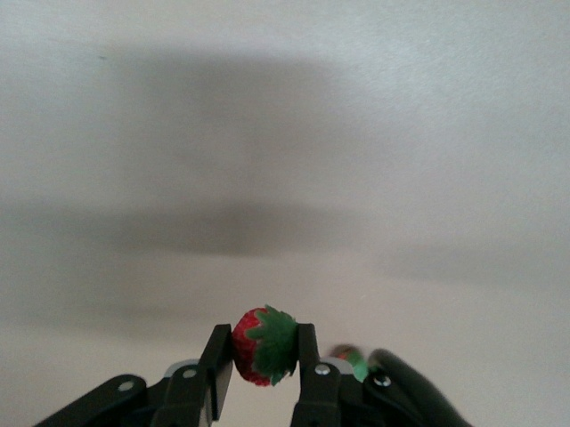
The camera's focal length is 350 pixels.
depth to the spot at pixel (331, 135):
9.2 inches
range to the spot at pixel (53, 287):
11.7 inches
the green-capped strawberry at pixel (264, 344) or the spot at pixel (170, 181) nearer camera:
the green-capped strawberry at pixel (264, 344)
